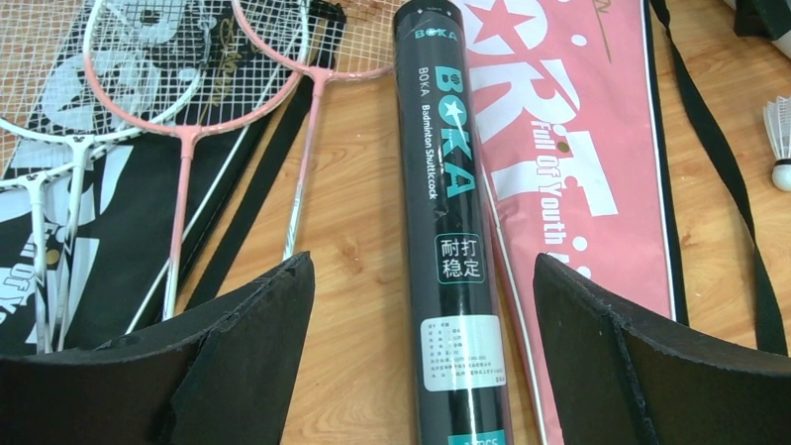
Imagine showing someone this image flipped left-to-right; which object would they see farther left, the black strap @ x=770, y=340 or the black tube @ x=455, y=323?
Answer: The black strap
If the black strap @ x=770, y=340 tows the black tube @ x=455, y=323 behind it, which way is the pair heading in the image, left or right?
Answer: Right
